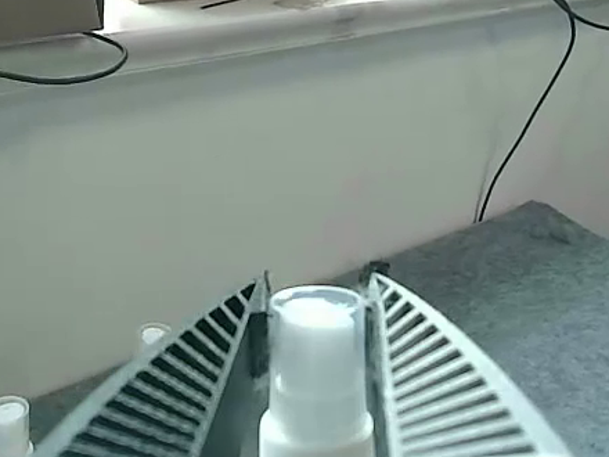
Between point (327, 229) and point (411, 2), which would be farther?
point (327, 229)

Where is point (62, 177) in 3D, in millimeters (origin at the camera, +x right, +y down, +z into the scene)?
(-163, -34, 418)

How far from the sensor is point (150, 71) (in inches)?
16.62

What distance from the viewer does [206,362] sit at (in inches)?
4.29

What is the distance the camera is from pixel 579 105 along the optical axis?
735 millimetres

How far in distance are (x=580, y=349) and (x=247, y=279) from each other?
0.296m

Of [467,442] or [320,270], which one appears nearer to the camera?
[467,442]

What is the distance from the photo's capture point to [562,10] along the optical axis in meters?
0.646

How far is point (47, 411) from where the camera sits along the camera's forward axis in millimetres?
479

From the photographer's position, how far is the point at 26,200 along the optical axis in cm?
40.9

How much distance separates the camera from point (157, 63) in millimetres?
398

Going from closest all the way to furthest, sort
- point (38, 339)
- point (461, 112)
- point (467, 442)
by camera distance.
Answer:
point (467, 442)
point (38, 339)
point (461, 112)

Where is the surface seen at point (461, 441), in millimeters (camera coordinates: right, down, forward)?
(22, 30, 90)

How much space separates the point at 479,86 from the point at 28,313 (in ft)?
1.542

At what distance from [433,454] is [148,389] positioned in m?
0.045

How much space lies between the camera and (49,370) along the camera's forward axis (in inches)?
18.46

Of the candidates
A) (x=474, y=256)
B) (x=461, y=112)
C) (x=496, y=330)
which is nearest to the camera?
(x=496, y=330)

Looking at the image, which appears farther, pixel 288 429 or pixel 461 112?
pixel 461 112

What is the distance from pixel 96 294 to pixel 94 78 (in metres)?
0.185

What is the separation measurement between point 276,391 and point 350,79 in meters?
0.436

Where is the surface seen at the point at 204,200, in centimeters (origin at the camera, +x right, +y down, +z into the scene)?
(-8.0, -2.3, 49.4)

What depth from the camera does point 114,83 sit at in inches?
16.23

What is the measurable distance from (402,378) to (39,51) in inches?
12.46
